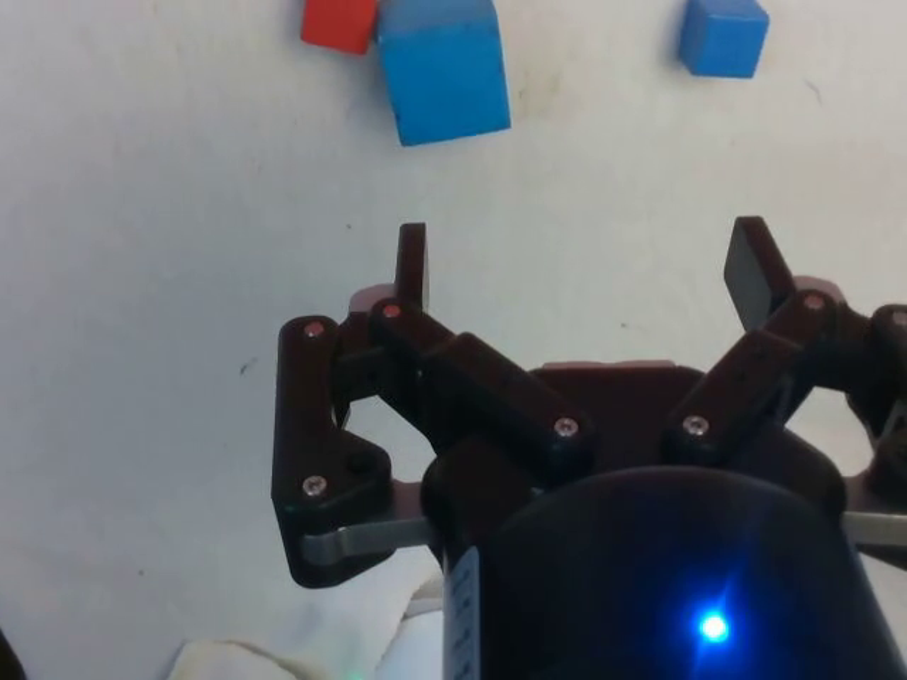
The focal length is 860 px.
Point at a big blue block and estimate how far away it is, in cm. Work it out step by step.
Location: (442, 55)
Opposite edges: (386, 74), (503, 56)
Apparent size = √((503 - 386)² + (74 - 56)²) = 118 px
True size ≈ 4.9 cm
Distance = focal length · true size / apparent size = 860 · 4.9 / 118 = 35.7 cm
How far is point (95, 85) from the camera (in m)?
0.411
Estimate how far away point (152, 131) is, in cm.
42.6
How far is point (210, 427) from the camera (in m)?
0.550
